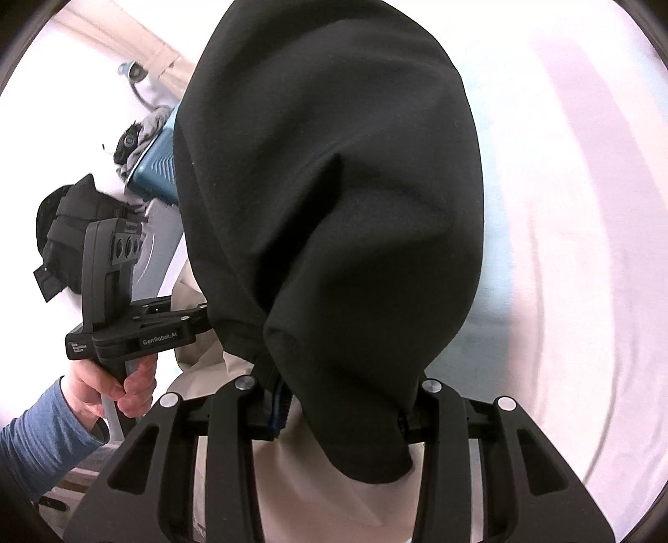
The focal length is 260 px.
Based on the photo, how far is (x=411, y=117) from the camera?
2.62 inches

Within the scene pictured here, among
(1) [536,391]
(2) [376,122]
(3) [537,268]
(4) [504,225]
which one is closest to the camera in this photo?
(2) [376,122]

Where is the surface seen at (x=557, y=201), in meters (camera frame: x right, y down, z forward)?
(0.228, -0.075, 0.194)

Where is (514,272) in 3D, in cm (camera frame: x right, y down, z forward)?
(14.2, 0.0, 18.0)

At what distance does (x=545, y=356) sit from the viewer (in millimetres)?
125

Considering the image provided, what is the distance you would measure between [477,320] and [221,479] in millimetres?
194

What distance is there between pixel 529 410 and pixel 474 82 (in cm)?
46.5

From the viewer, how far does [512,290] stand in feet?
0.571

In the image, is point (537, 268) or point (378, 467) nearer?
point (378, 467)

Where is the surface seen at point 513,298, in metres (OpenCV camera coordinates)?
(0.133, 0.020, 0.169)

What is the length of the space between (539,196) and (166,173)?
3.561 ft

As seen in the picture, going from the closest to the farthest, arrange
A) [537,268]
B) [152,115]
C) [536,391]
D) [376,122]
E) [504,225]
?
[376,122] < [536,391] < [537,268] < [504,225] < [152,115]

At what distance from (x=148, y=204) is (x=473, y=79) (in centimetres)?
105.5

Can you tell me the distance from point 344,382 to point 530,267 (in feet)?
0.619

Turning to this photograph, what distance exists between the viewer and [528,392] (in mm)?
121

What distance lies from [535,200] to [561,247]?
73mm

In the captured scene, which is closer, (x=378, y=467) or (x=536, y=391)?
(x=378, y=467)

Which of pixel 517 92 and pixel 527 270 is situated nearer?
pixel 527 270

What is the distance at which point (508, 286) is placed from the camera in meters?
0.177

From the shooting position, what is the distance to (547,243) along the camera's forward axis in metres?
0.177

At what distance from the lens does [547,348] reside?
0.127 metres

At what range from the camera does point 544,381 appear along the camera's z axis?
0.116m

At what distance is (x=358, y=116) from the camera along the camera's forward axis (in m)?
0.068
